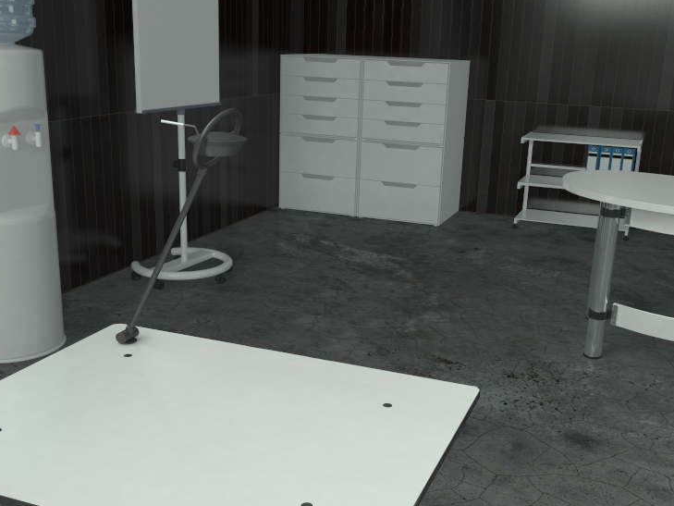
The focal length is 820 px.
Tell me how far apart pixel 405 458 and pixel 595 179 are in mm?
2564

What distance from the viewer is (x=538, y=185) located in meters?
5.76

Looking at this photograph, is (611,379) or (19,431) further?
(611,379)

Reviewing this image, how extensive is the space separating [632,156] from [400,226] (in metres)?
1.67

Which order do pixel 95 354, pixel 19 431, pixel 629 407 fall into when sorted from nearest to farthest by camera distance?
pixel 19 431 → pixel 95 354 → pixel 629 407

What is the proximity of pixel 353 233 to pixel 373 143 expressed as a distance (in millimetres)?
737

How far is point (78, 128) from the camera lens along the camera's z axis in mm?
4169

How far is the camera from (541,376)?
338 cm

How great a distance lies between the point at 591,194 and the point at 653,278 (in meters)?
1.67

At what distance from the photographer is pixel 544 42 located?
5889mm

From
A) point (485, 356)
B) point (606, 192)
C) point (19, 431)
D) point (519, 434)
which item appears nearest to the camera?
point (19, 431)

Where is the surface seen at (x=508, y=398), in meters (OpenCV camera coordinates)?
(0.66, 0.56, 3.17)

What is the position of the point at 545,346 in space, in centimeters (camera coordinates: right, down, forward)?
(95, 42, 370)

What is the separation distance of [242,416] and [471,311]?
2.73 meters

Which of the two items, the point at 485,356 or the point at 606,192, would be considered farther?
the point at 485,356

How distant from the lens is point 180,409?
157 centimetres

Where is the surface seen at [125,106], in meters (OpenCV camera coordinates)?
(-1.16, -0.80, 4.50)

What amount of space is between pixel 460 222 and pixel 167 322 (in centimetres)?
283

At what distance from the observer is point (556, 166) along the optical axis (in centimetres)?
604

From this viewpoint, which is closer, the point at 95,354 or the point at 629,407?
the point at 95,354

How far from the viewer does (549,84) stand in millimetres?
5946

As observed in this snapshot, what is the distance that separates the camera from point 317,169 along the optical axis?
6.17 m

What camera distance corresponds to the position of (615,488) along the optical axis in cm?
257
